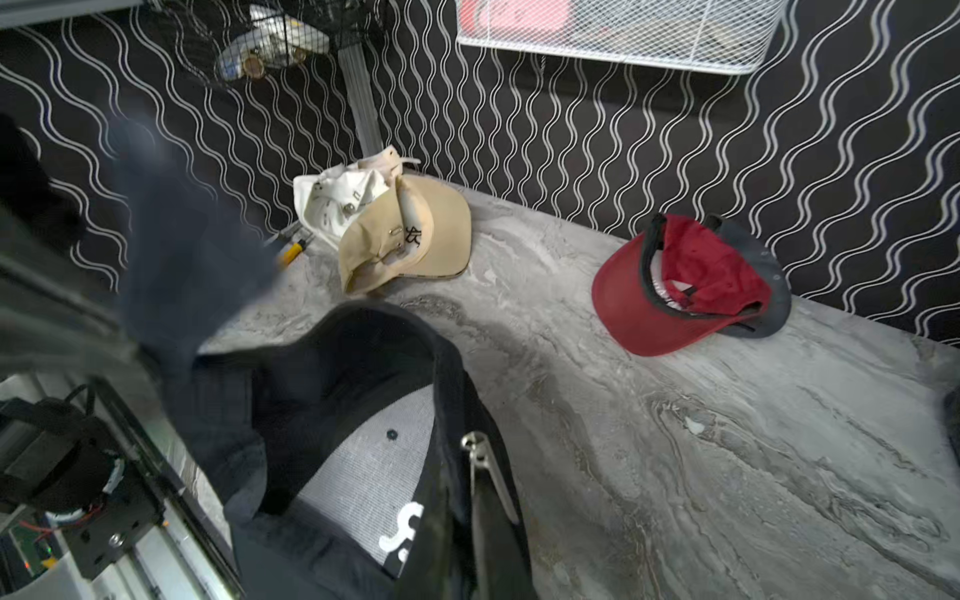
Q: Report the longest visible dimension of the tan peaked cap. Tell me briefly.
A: Roughly 24.1 cm.
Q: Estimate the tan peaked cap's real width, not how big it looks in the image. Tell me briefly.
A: It measures about 16.4 cm.
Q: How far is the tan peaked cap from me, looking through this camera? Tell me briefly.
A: It's roughly 61.4 cm from the lens.
